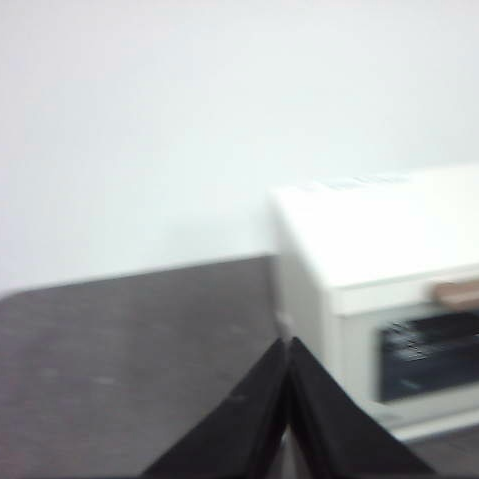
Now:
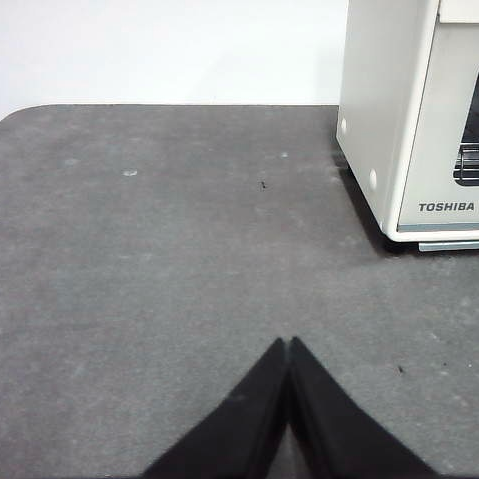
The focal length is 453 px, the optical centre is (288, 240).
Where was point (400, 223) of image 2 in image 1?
hidden
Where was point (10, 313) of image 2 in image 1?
out of view
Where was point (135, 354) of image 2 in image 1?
out of view
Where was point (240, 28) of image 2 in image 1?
[187, 208]
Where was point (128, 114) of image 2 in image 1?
[92, 295]
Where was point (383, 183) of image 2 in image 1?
hidden
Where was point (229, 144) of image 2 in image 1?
[188, 322]
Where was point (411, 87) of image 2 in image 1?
[326, 352]
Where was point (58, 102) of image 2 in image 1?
[24, 289]
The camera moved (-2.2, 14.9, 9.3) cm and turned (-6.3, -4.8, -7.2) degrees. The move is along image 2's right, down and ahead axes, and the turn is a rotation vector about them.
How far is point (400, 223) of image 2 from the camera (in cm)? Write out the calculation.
Same point in image 1: hidden, so can't triangulate
Depth ≈ 33.5 cm
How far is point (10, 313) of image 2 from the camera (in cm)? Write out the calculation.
Same point in image 1: out of view, so can't triangulate
Depth ≈ 30.1 cm
